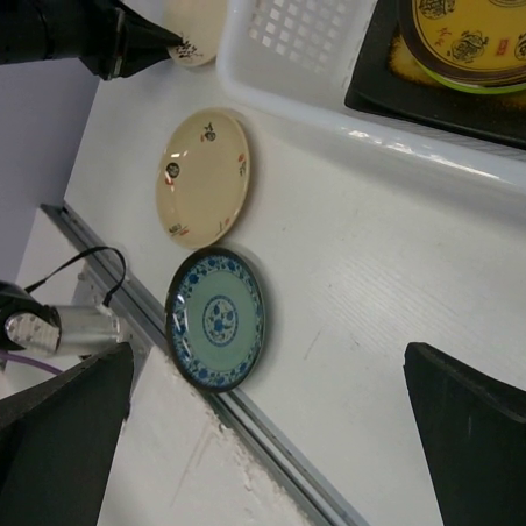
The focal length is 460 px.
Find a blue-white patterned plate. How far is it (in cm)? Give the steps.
Pixel: (213, 301)
Edges: (215, 248), (215, 390)
Size in pixels = 390 − 248 = 142 px
Actual size ≈ 14.6 cm
Distance from the camera = focal length × actual size ÷ size in pixels = 460 × 14.6 ÷ 142 = 47.3 cm
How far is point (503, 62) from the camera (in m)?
0.265
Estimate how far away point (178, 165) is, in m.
0.530
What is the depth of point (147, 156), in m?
0.581
